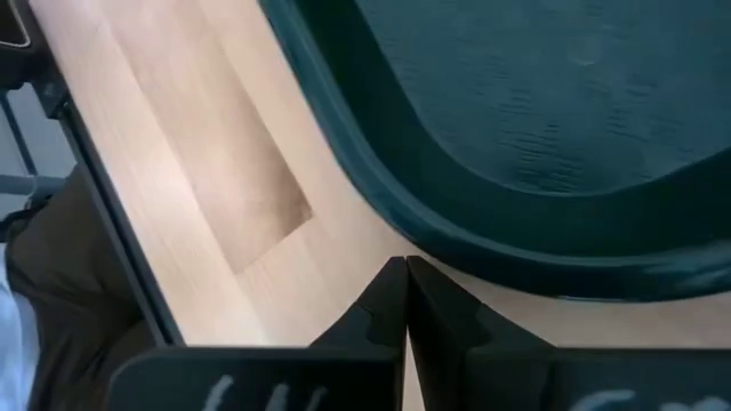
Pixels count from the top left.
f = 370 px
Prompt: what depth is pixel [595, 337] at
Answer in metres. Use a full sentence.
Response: The range from the camera to pixel [595, 337] is 0.092 m.

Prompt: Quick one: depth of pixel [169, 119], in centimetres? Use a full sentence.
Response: The range from the camera to pixel [169, 119] is 14.7 cm.

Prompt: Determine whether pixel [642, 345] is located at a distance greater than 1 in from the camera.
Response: yes

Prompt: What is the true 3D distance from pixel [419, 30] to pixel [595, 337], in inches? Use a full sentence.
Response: The direct distance between pixel [419, 30] and pixel [595, 337] works out to 3.7 in.

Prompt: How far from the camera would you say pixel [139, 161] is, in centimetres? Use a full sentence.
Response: From the viewpoint of this photo, pixel [139, 161] is 15.7 cm away.

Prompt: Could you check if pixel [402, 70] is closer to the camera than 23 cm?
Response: yes

